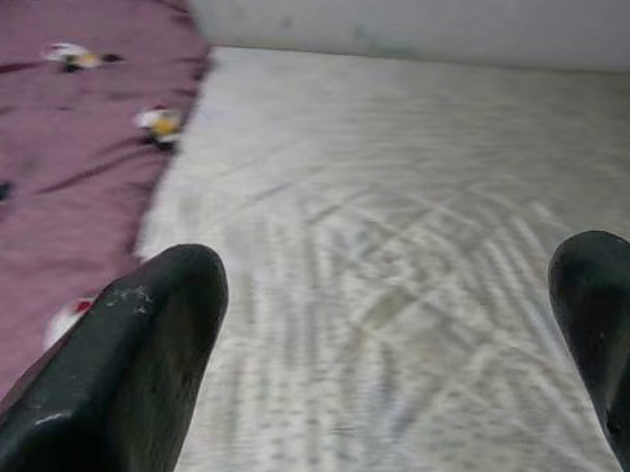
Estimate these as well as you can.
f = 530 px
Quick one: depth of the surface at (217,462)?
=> 44.5 cm
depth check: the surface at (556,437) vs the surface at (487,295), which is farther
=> the surface at (487,295)
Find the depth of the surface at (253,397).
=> 49.7 cm
